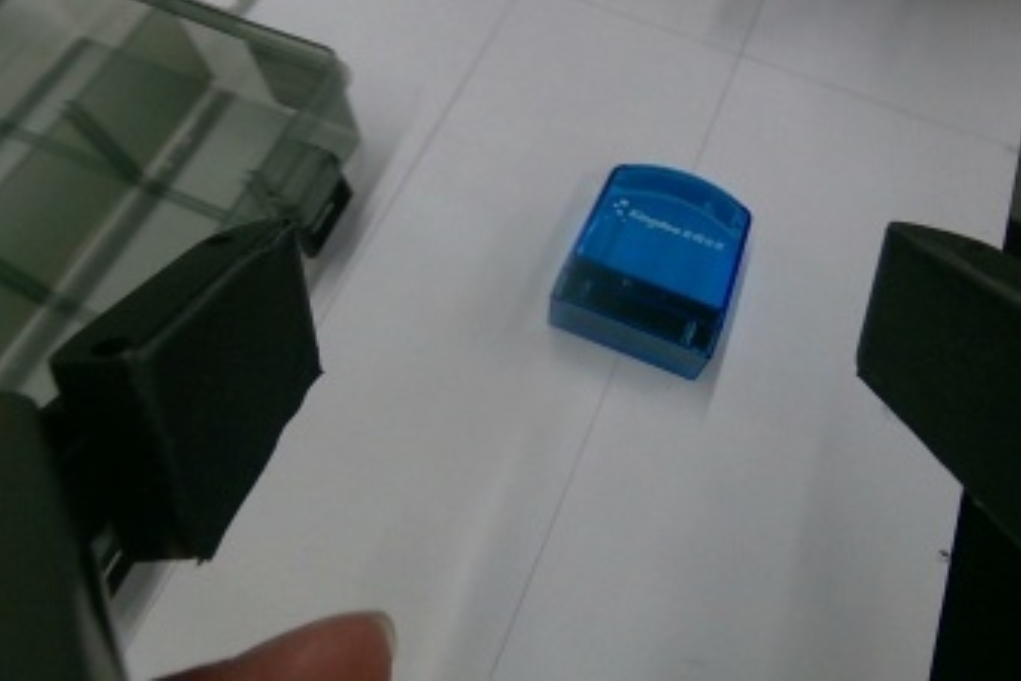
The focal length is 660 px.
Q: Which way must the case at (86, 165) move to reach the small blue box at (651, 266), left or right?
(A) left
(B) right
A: (B)
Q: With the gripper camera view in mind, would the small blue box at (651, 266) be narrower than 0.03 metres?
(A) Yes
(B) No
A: (B)
